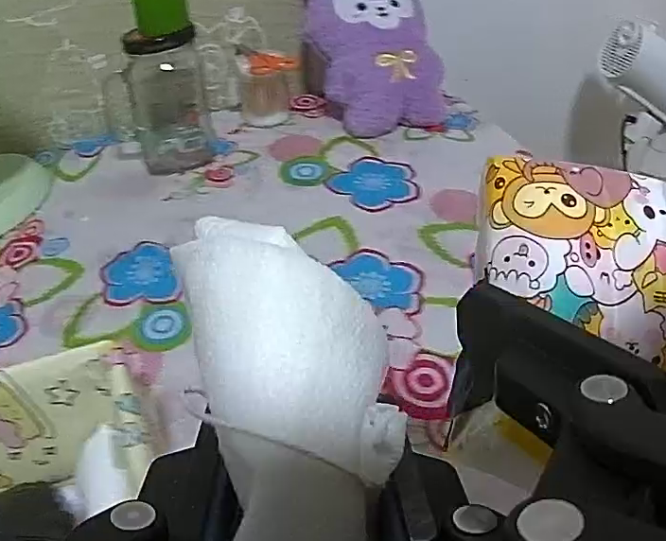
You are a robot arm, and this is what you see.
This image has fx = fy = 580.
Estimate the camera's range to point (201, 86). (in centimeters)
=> 52.9 cm.
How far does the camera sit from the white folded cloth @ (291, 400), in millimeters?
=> 81 mm.
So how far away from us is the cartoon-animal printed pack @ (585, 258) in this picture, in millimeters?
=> 118 mm.
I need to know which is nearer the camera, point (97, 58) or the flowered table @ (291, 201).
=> The flowered table @ (291, 201).
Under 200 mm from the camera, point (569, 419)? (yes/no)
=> Yes.
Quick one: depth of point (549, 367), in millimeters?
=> 92 mm.
